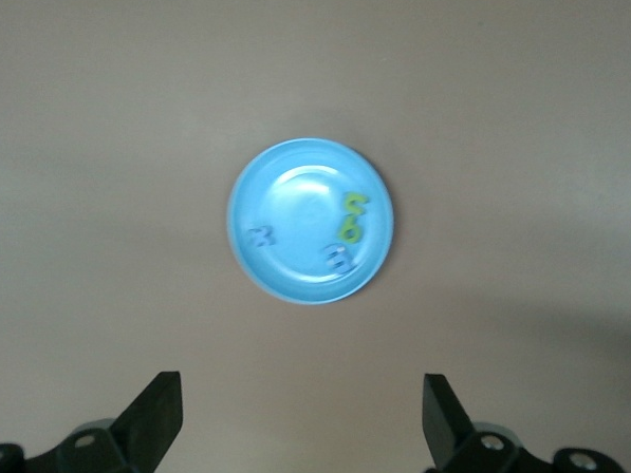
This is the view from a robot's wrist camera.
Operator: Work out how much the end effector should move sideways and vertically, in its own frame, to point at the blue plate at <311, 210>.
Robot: It's 1.1 centimeters to the left and 7.1 centimeters up.
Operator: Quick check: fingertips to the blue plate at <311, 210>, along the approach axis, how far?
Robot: Around 35.0 centimeters to go.
